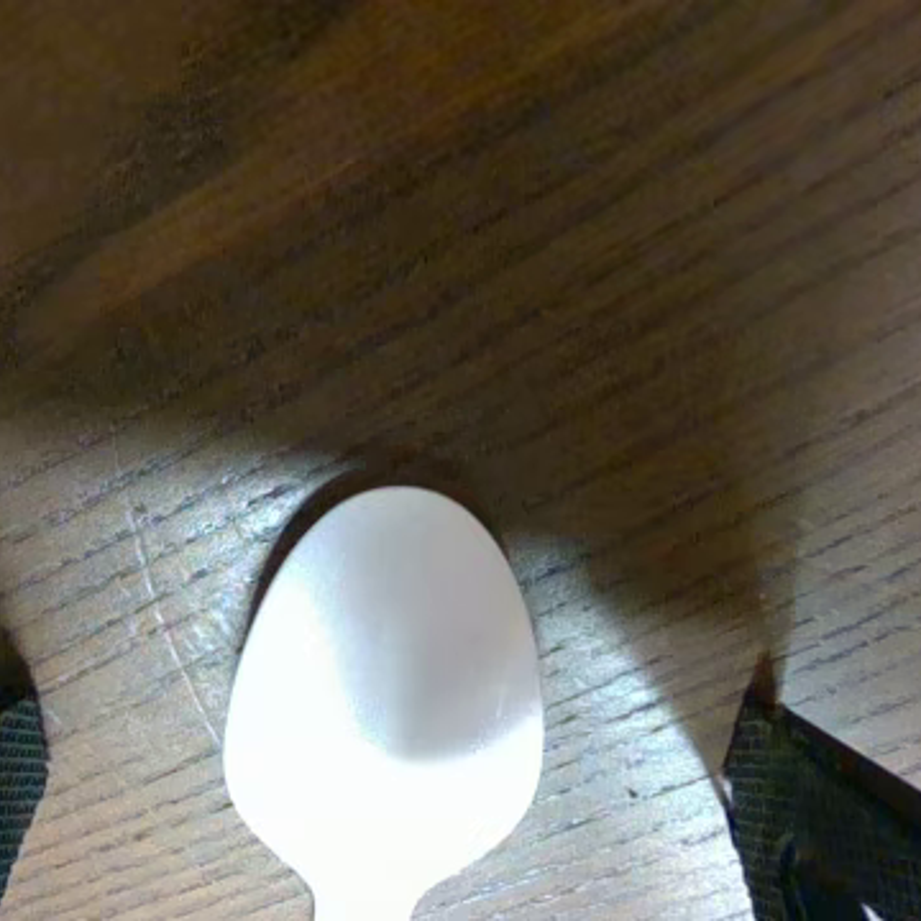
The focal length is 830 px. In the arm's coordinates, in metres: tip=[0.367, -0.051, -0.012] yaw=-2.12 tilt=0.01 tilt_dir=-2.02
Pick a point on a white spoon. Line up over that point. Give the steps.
White spoon: at (382, 753)
Going straight down, the gripper lands at: (377, 761)
Offset right in the image ~ 0.000 m
Offset up in the image ~ 0.005 m
Image right, in the arm's axes = (cos(yaw), sin(yaw)) = (cos(-2.12), sin(-2.12)) = (-0.522, -0.853)
Image up, in the arm's axes = (-sin(yaw), cos(yaw)) = (0.853, -0.522)
Move = offset right * image right + offset up * image up = 0.000 * (-0.522, -0.853) + 0.005 * (0.853, -0.522) = (0.004, -0.003) m
Goal = tip + move = (0.367, -0.051) + (0.004, -0.003) = (0.371, -0.054) m
Length of the move = sqrt(0.004**2 + (-0.003)**2) = 0.005 m
Already lined up (within 0.02 m)? 0.005 < 0.02, so yes
